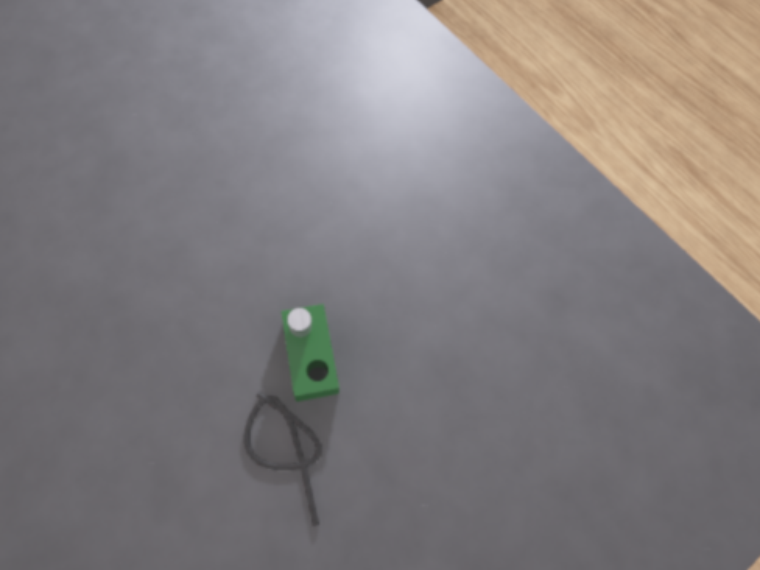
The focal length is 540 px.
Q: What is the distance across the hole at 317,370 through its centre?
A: approximately 2.2 cm
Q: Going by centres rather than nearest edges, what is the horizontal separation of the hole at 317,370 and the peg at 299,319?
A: approximately 4.7 cm
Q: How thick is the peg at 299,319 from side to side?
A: approximately 2.2 cm
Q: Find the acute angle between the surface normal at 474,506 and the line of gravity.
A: approximately 0°
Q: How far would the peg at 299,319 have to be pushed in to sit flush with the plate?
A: approximately 2.3 cm
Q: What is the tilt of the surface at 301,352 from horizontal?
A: approximately 0°
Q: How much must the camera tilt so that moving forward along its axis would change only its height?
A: approximately 22°
